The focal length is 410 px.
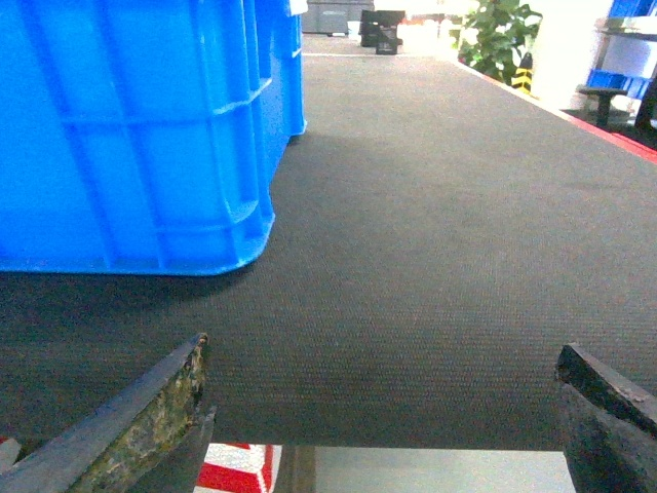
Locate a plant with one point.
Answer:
[497, 36]

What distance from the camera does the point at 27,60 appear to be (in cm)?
17.7

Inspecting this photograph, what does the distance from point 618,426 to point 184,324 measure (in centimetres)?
19.1

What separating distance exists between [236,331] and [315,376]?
48 millimetres

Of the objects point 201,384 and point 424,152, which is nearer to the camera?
point 201,384

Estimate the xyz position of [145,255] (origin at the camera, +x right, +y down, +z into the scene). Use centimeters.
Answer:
(-11.2, 0.1, 23.9)

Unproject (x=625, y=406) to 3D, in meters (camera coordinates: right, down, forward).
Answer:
(0.055, 0.029, 0.077)

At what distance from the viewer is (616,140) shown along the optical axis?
0.507 meters

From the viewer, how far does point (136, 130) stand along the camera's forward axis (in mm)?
194

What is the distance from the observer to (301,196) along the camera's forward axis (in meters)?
0.354

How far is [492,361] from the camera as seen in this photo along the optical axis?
0.662 ft

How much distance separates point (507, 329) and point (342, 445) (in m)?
0.103

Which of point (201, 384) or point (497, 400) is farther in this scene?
point (497, 400)

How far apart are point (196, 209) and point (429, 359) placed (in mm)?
146

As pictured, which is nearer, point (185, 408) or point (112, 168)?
point (185, 408)

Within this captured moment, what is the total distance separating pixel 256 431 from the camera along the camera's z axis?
18.7cm

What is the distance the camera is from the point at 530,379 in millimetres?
196

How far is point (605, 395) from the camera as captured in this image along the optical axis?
81 millimetres
